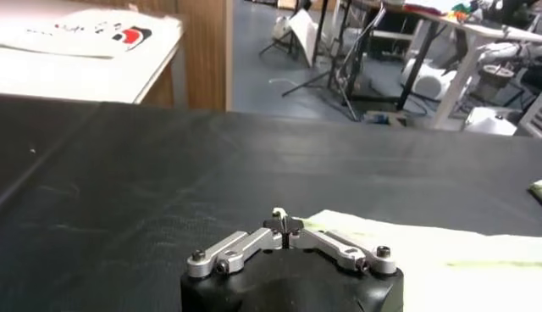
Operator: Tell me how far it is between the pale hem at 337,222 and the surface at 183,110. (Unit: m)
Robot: 0.254 m
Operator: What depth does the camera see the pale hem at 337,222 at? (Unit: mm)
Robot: 258 mm
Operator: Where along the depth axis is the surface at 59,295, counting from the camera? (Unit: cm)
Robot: 18.2 cm
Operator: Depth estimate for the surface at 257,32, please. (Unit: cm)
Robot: 379.9 cm
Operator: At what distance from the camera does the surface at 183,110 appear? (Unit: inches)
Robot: 15.1 in
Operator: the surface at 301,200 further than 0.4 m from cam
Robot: no
